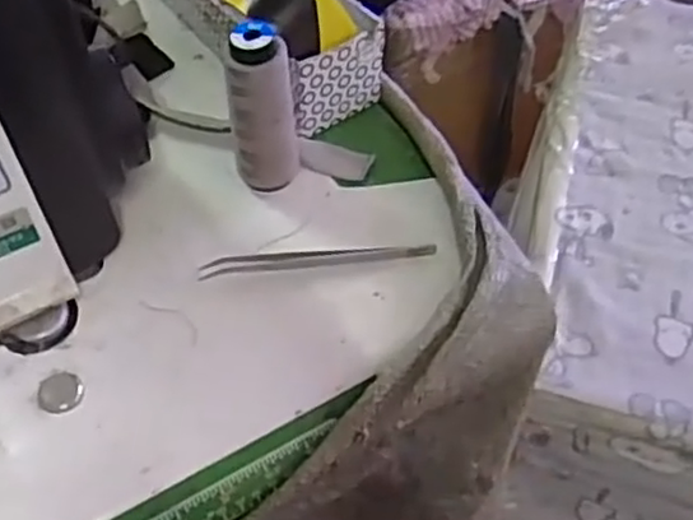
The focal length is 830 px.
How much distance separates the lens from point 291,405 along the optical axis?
449 mm

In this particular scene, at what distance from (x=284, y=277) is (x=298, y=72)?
131 millimetres

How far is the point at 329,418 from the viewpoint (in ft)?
1.482

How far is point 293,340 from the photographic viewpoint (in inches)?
18.75

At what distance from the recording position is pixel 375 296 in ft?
1.619

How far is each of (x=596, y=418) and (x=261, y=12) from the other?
489 millimetres

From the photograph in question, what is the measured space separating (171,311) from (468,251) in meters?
0.178

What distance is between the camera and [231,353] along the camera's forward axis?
18.54 inches

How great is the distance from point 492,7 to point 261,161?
82.8 centimetres

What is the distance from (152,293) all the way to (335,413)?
135 mm

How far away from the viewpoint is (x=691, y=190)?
3.096 ft

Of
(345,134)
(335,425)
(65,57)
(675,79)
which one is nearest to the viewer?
(65,57)

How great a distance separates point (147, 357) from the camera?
46.9 cm

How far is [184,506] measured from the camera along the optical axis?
42.6cm

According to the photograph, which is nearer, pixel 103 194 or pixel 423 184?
pixel 103 194

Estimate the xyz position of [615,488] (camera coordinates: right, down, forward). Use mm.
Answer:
(274, 233, 860)

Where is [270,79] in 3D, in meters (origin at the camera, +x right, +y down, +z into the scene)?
(-0.044, -0.104, 0.475)

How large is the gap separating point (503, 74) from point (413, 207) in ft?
2.859

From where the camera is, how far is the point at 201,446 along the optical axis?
17.10 inches

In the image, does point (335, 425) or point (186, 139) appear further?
point (186, 139)

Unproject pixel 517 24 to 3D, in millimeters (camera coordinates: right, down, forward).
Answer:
(256, -352, 1257)

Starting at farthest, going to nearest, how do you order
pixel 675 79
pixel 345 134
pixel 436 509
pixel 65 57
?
1. pixel 675 79
2. pixel 436 509
3. pixel 345 134
4. pixel 65 57

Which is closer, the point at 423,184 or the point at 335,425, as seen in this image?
the point at 335,425
